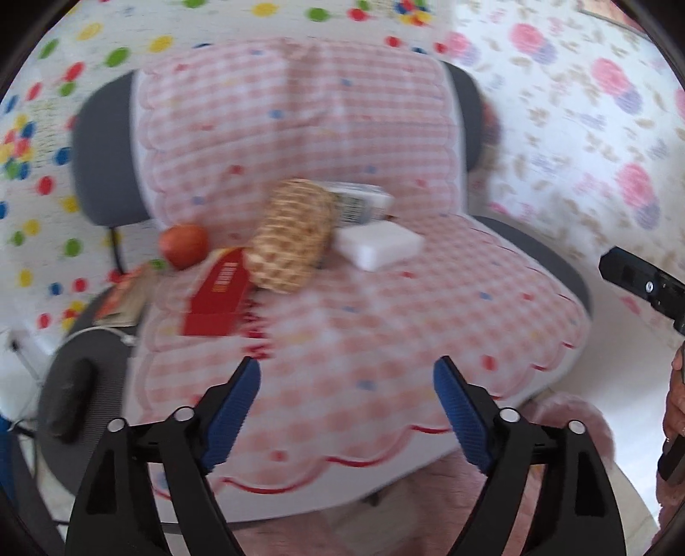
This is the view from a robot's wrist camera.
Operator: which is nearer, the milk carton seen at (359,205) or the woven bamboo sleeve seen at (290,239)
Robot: Pretty sure it's the woven bamboo sleeve.
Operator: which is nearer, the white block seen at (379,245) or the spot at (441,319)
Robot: Pretty sure it's the spot at (441,319).
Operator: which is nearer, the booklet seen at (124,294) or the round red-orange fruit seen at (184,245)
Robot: Pretty sure it's the booklet.
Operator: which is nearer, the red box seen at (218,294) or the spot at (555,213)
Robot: Pretty sure it's the red box seen at (218,294).
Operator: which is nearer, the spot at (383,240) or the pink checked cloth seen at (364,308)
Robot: Pretty sure it's the pink checked cloth seen at (364,308).
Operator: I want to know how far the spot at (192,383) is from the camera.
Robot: It's roughly 19.6 centimeters from the lens.
